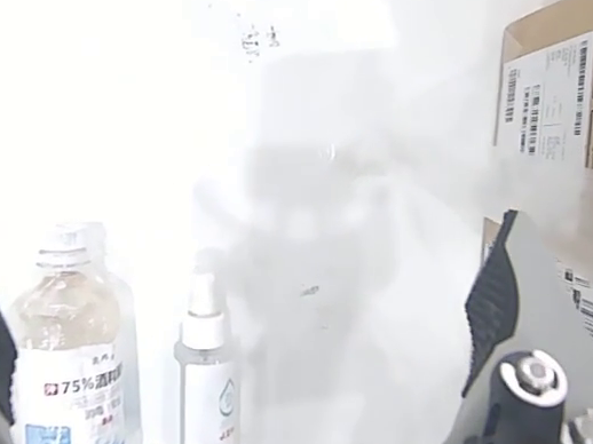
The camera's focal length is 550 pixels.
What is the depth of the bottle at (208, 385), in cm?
34.5
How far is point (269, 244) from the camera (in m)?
0.36
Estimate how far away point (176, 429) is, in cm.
36.8
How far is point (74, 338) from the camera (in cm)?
30.7
